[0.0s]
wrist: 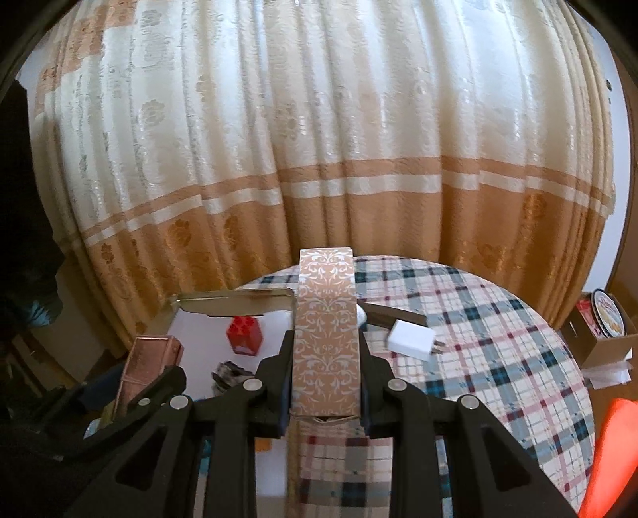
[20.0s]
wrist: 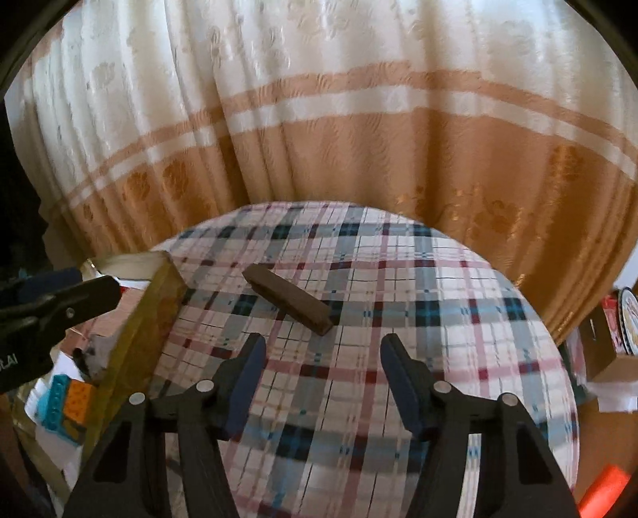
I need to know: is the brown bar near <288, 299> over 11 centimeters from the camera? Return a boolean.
True
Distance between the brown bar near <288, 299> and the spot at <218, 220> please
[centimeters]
The segment joining the brown bar near <288, 299> and the spot at <218, 220> has a length of 22.2 centimeters.
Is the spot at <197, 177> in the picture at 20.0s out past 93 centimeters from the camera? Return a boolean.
False
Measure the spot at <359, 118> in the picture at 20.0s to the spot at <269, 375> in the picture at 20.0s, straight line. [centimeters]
The distance from the spot at <359, 118> in the picture at 20.0s to the spot at <269, 375> in the picture at 20.0s is 30.7 centimeters.
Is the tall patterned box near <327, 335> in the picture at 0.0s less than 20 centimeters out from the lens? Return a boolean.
True
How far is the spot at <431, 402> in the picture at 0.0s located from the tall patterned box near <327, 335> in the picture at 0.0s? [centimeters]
The direct distance between the spot at <431, 402> in the picture at 0.0s and the tall patterned box near <327, 335> in the picture at 0.0s works out to 4.7 centimeters.
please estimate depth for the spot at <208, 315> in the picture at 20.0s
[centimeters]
In camera coordinates, the spot at <208, 315> in the picture at 20.0s has a depth of 22.1 centimeters.
